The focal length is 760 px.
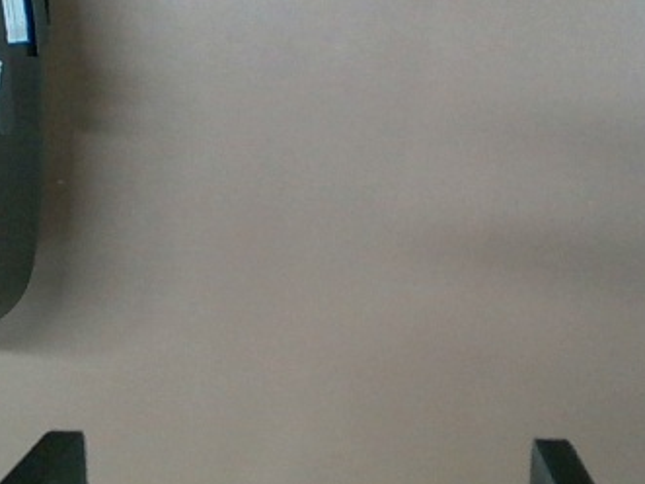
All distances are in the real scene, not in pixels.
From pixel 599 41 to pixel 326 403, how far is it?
15.36 inches

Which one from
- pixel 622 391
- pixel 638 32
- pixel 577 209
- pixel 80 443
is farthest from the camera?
pixel 622 391

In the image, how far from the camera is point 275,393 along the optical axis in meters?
0.698

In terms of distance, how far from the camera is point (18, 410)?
0.728 meters

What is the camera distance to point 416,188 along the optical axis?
630 millimetres

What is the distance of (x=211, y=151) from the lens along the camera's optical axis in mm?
639

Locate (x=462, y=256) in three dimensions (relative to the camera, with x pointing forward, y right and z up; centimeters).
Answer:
(64.4, 12.1, -1.2)

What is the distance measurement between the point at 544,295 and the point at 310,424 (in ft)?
0.792

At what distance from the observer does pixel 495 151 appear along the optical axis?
0.616 m

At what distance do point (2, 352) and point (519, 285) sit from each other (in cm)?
47.1

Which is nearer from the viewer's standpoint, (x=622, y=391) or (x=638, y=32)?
(x=638, y=32)

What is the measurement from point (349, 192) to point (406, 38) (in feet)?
0.444

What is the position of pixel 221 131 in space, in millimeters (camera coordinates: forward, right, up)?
(633, -84, 93)

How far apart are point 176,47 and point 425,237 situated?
0.854ft

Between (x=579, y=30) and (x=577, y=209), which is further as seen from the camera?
(x=577, y=209)

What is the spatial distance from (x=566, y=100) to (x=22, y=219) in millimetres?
443

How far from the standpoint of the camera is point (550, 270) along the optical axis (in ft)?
2.102

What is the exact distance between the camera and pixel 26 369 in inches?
28.12

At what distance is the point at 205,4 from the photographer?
604 mm

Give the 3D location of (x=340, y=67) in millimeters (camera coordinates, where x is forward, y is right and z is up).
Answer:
(608, 15, 142)

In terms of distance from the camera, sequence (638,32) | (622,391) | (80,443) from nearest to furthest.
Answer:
(80,443)
(638,32)
(622,391)

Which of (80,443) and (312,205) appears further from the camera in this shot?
(312,205)

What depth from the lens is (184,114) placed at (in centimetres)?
63.1
